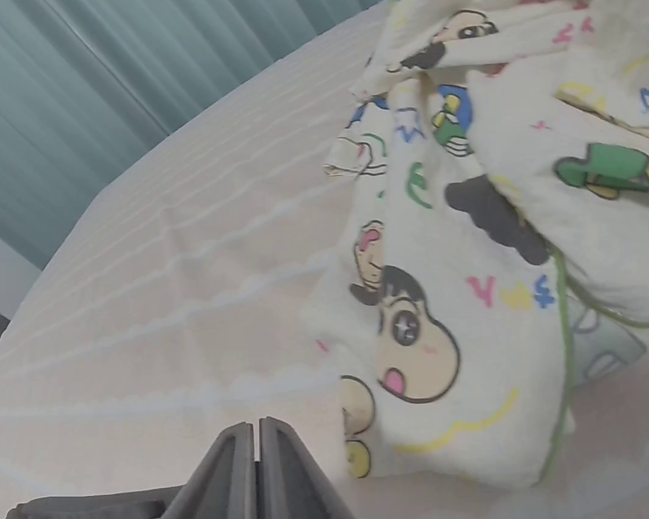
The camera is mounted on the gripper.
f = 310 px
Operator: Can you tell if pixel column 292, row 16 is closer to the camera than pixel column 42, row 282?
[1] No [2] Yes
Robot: [1]
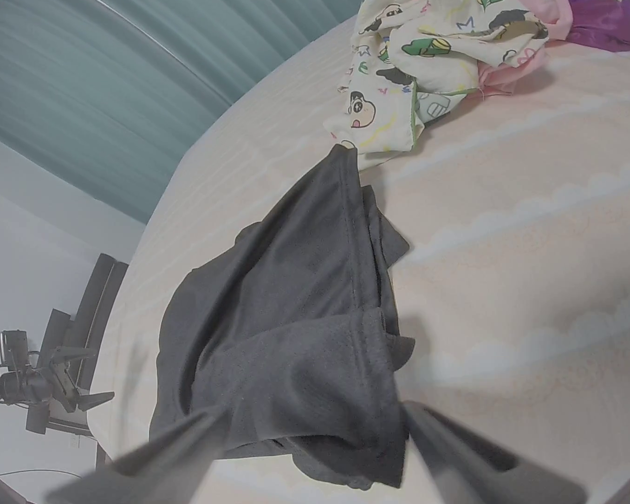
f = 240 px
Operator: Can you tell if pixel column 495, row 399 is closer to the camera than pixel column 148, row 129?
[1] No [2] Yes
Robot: [2]
